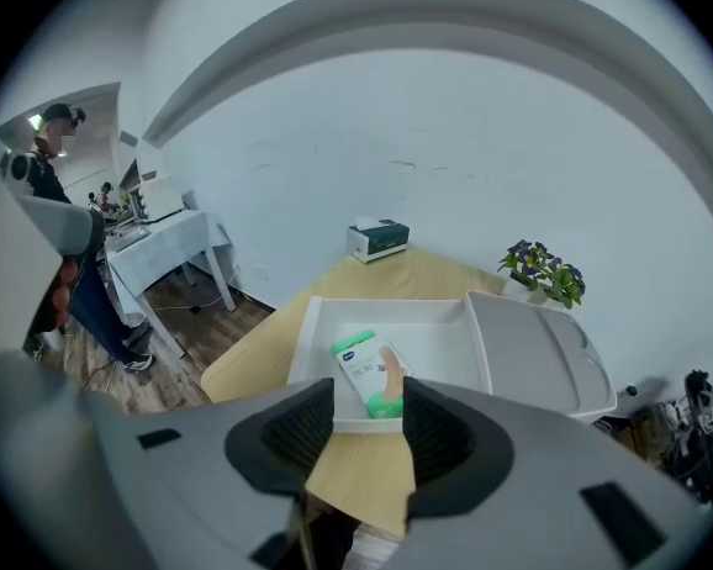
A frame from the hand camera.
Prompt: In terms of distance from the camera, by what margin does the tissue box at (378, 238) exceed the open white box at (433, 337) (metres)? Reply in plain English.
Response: About 0.176m further away.

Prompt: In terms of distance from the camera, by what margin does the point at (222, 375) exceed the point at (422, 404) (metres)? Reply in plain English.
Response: About 0.136m further away.

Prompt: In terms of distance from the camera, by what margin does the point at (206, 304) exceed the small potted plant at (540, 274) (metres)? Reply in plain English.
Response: About 1.060m further away.

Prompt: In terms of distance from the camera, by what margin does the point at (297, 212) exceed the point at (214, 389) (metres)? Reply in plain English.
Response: About 0.533m further away.

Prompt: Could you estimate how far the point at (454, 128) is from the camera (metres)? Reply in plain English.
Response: The depth is 0.362m.

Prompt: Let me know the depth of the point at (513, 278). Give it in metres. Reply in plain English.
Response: The depth is 0.338m.

